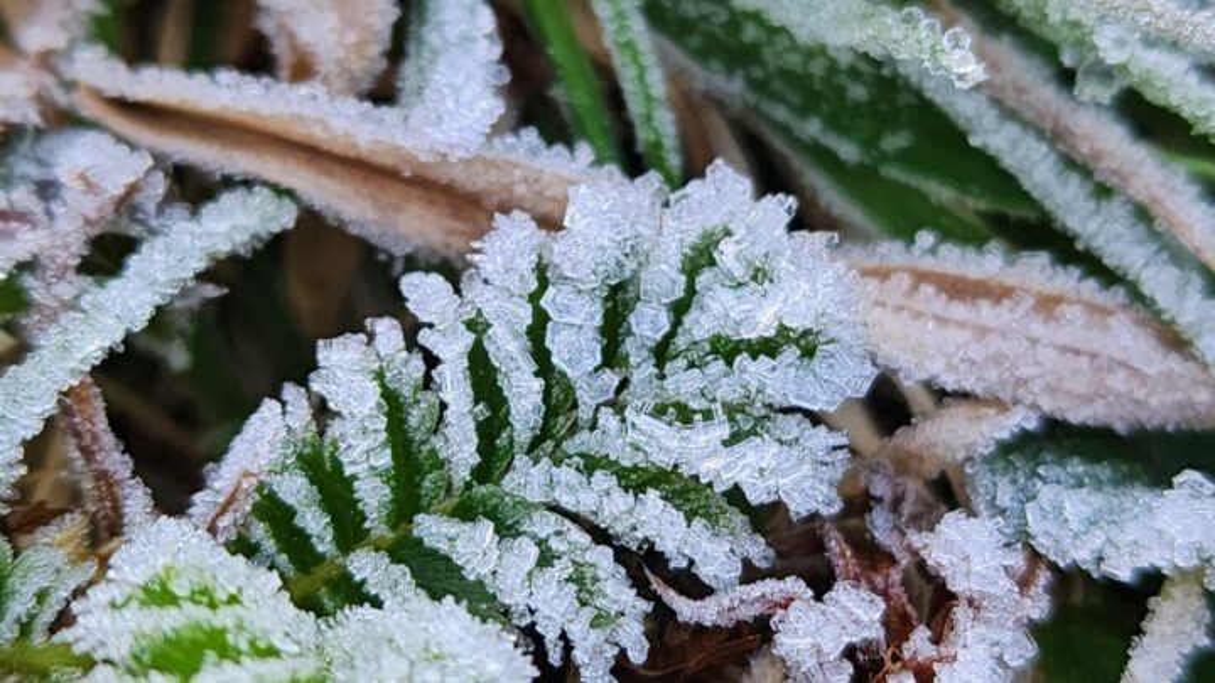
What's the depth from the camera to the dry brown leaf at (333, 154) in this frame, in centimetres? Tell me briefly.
Around 11.6 centimetres.
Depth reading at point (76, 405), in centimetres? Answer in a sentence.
Point (76, 405) sits about 10.7 centimetres away.
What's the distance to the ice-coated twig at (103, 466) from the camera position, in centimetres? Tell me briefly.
10.7 centimetres.
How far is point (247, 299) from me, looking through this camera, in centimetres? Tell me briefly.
Looks like 12.2 centimetres.
